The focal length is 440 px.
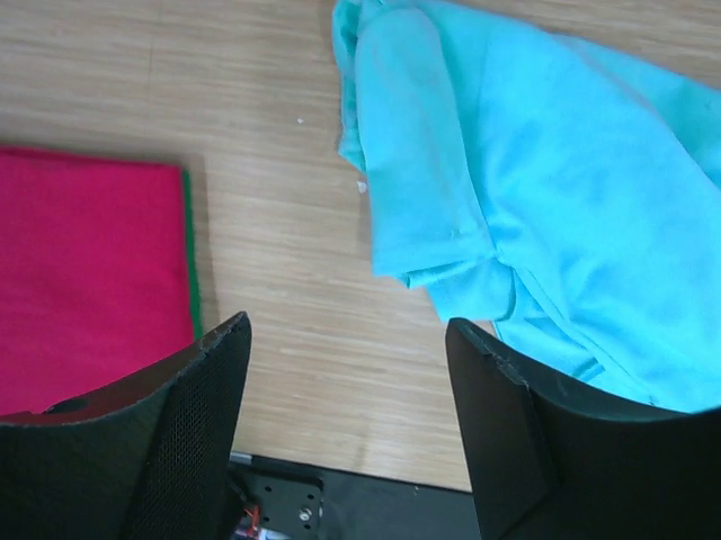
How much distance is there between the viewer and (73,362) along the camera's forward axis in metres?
0.329

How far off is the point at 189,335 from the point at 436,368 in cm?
19.2

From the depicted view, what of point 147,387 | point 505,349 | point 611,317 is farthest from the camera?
point 611,317

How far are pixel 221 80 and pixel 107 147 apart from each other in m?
0.100

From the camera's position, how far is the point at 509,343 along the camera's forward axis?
1.096ft

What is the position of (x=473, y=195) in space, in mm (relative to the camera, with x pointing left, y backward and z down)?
(-68, -269, -47)

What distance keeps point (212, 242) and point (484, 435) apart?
27.2 cm

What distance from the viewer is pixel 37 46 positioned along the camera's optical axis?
11.50 inches

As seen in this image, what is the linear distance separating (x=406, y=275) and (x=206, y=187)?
156 millimetres

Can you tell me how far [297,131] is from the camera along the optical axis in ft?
0.969

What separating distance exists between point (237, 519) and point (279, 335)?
0.581 ft

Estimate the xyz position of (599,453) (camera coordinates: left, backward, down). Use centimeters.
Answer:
(-3.2, -5.8, 2.4)

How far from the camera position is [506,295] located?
30.9cm

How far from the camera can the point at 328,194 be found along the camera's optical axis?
1.014 feet

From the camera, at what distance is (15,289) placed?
312mm

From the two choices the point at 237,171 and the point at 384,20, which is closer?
the point at 384,20

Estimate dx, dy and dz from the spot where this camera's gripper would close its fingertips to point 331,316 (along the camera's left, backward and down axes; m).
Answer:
(0.020, -0.196, 0.016)

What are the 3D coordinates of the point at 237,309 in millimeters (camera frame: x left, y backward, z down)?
(99, -352, 30)

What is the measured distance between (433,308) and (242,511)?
0.262 metres

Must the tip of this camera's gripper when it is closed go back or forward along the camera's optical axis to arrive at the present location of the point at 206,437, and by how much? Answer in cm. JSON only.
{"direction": "back", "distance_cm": 4.6}

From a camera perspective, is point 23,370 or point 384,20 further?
point 23,370

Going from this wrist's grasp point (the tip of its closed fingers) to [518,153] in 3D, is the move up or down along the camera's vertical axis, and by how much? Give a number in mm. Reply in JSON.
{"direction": "up", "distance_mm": 92}

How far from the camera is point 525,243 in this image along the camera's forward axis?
0.283m

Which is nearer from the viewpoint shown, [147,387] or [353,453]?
[147,387]

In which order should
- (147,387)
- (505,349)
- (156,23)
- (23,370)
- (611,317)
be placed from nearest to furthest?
(147,387)
(505,349)
(156,23)
(611,317)
(23,370)

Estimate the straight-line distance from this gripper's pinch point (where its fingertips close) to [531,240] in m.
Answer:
0.179

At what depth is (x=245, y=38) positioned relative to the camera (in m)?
0.278
